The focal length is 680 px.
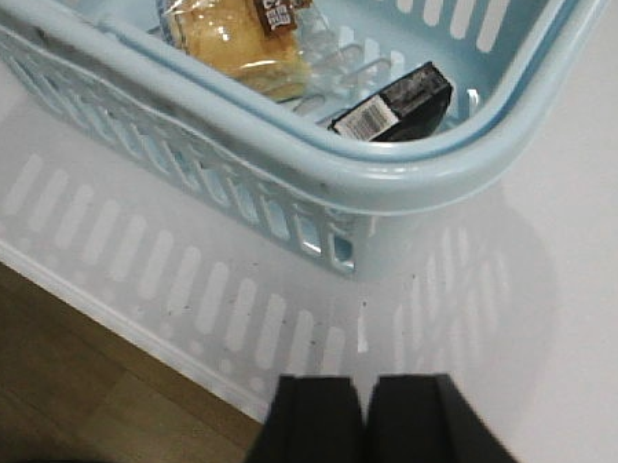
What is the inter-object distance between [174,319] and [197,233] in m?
0.052

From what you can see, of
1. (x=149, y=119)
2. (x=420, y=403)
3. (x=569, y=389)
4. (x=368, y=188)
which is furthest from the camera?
(x=569, y=389)

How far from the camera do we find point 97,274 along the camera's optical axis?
39.2 centimetres

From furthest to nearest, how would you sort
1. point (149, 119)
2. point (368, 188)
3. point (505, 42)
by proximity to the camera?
point (505, 42), point (149, 119), point (368, 188)

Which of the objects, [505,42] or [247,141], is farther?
[505,42]

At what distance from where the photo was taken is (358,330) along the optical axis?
376 millimetres

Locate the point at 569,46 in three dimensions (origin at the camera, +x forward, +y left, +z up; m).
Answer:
(0.224, -0.087, 0.062)

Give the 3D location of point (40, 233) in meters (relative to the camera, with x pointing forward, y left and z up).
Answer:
(0.403, 0.153, -0.001)

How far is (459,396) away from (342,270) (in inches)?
10.64

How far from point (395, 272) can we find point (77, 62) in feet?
0.704

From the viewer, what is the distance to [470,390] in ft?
1.185

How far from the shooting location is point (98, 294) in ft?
1.270

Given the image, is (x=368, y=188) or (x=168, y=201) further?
(x=168, y=201)

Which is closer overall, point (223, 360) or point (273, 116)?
point (273, 116)

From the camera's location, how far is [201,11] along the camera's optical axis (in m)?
0.399

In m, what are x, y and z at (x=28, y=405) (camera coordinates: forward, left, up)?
(1.165, 0.465, -0.290)

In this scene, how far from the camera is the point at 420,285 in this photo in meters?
0.386

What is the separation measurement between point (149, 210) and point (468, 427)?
0.338 m

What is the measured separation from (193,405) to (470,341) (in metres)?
0.870

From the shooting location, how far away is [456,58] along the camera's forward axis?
432 millimetres

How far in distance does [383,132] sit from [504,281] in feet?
0.372

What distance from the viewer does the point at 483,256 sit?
0.393 meters

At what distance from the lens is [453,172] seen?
0.672 feet
